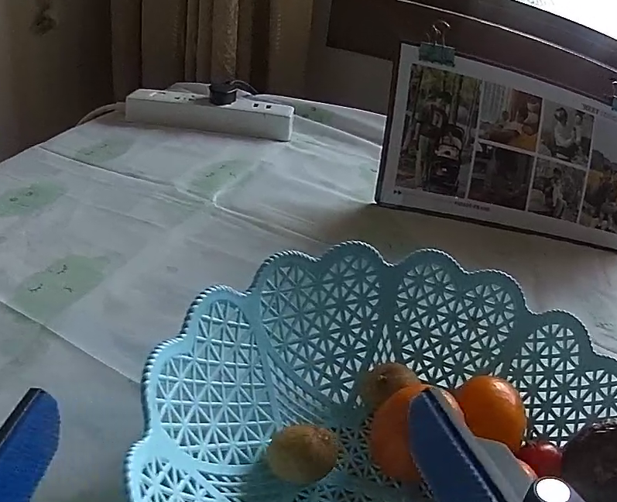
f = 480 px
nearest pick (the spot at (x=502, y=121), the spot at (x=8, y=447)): spot at (x=8, y=447)
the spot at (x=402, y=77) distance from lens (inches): 15.2
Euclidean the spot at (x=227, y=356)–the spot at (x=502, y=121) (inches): 13.3
